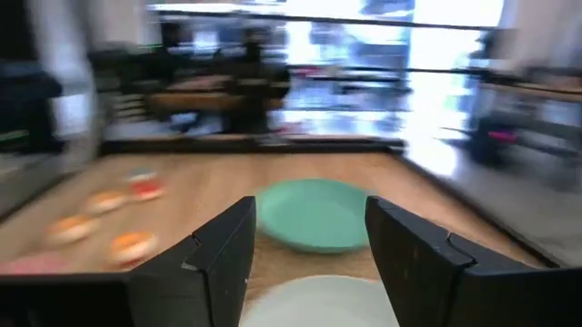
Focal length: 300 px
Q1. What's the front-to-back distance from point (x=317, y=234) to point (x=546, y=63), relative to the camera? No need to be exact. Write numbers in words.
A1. one hundred five inches

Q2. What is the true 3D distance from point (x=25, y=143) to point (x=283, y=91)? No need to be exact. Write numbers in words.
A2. twenty-five inches

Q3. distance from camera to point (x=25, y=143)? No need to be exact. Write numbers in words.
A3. twenty-eight inches

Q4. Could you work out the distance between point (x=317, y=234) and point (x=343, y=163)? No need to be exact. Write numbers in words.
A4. thirteen inches

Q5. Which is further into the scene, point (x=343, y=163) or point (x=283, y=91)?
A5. point (x=343, y=163)

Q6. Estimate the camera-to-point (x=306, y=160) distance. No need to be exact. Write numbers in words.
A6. twenty-eight inches

